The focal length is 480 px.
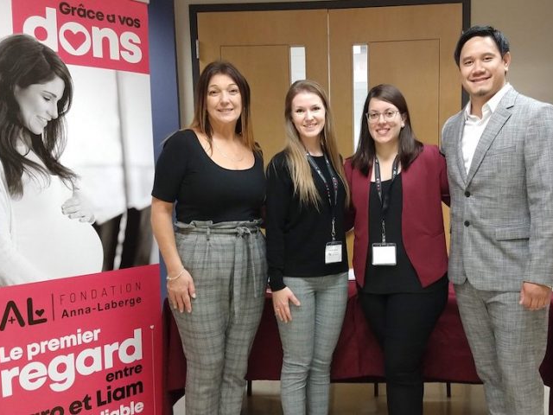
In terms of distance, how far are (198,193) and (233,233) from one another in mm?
186

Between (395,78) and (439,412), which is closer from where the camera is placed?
(439,412)

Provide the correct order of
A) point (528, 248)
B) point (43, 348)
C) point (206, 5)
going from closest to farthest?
point (528, 248) → point (43, 348) → point (206, 5)

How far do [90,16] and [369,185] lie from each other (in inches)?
50.4

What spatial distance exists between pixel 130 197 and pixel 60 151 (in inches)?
13.2

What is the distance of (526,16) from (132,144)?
108 inches

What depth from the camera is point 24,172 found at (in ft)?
5.93

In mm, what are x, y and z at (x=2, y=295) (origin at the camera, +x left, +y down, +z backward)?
(1008, 322, -1753)

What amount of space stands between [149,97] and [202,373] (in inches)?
47.1

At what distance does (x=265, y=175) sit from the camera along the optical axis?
177cm

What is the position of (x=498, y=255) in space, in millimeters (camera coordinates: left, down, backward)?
(-700, 151, -1510)

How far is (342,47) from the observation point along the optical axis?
3245mm

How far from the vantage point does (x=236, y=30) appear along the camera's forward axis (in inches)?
128

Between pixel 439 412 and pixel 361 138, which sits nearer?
pixel 361 138

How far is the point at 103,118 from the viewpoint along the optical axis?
6.44 feet

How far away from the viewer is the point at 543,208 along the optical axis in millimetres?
1410

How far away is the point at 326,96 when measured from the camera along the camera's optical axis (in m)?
1.78

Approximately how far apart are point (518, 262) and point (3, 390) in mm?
1855

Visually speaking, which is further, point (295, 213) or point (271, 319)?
point (271, 319)

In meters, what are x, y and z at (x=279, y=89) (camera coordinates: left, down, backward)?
(-0.02, -0.81, -3.29)

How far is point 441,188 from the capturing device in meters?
1.77

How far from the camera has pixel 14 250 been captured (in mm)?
1788

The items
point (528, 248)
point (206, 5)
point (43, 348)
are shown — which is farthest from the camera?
point (206, 5)
